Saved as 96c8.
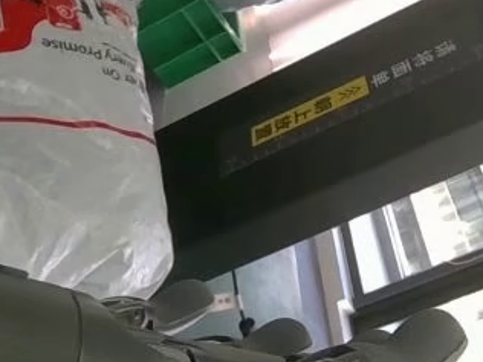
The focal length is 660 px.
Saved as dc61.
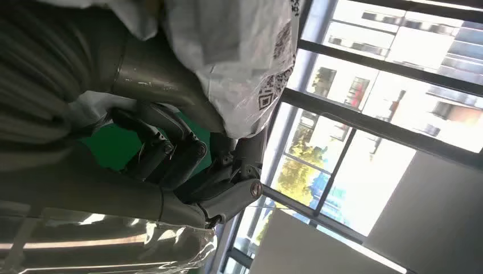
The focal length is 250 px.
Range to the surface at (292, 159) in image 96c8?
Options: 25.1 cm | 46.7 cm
46.7 cm
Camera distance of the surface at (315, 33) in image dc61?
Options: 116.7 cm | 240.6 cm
240.6 cm
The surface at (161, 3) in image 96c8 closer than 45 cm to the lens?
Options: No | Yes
No
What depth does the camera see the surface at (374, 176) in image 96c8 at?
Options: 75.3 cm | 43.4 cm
43.4 cm
